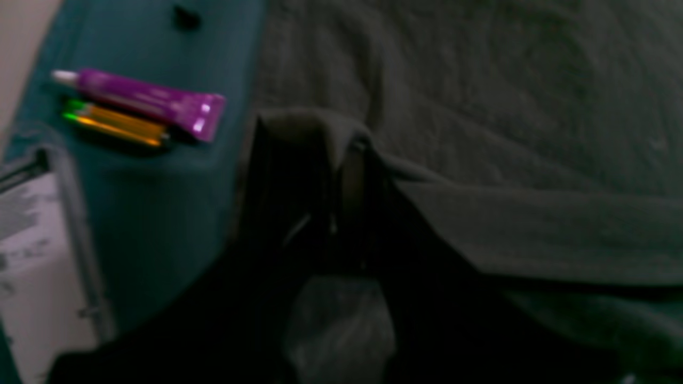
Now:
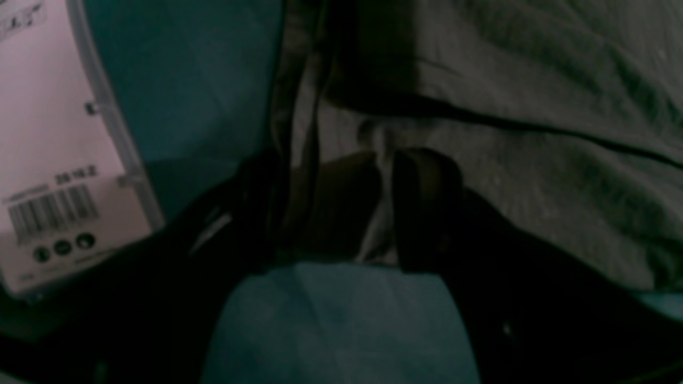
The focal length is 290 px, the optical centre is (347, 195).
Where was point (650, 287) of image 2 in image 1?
out of view
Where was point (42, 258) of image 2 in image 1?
out of view
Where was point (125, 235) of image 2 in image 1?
out of view
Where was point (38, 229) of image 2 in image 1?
out of view
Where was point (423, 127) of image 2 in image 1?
[357, 287]
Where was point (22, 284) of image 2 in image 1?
out of view
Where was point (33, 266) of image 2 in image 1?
out of view
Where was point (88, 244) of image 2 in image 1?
out of view
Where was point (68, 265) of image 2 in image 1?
out of view
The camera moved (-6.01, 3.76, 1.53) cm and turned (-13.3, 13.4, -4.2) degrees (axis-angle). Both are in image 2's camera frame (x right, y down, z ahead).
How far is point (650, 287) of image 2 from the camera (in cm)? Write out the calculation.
Match in image 1: out of view, so can't triangulate
Depth ≈ 14.5 cm
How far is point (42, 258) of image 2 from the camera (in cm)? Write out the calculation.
Match in image 1: out of view, so can't triangulate
Depth ≈ 8.3 cm
